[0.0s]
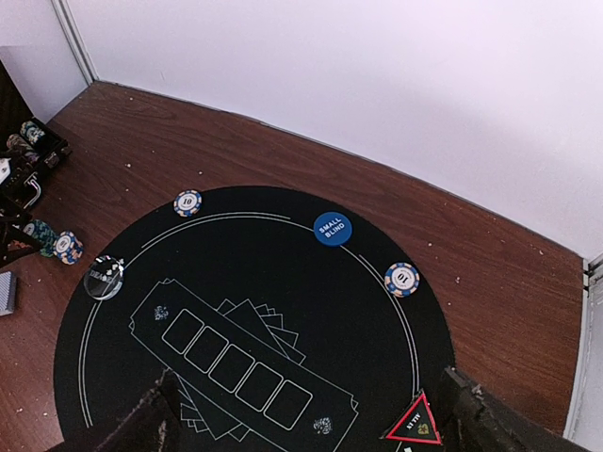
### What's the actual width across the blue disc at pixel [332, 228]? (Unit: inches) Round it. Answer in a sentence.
My estimate is 2 inches.

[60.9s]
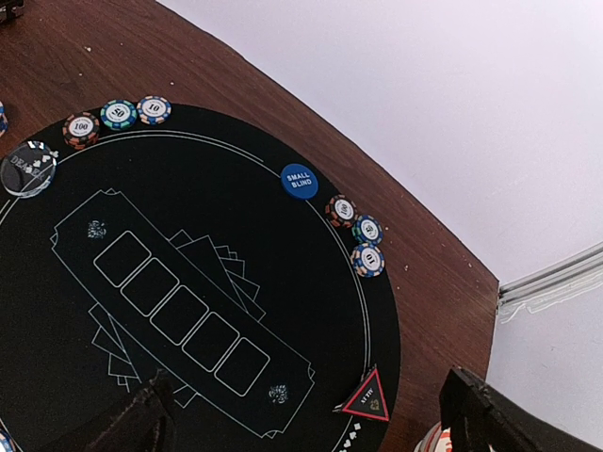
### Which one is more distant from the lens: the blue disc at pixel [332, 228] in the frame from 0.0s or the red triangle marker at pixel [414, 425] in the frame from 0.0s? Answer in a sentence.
The blue disc lies farther out.

